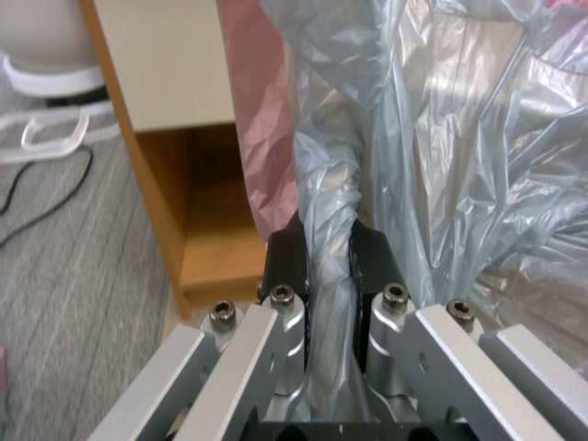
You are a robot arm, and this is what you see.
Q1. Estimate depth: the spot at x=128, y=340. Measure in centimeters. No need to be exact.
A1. Around 49 cm

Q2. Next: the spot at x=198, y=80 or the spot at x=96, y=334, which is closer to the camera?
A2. The spot at x=198, y=80

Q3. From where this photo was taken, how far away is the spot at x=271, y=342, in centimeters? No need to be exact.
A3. Around 8 cm

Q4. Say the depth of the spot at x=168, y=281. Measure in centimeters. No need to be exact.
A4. Around 56 cm

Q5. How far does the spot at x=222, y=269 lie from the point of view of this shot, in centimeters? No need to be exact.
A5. Around 48 cm

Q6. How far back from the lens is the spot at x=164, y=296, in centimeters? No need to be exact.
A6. Around 53 cm

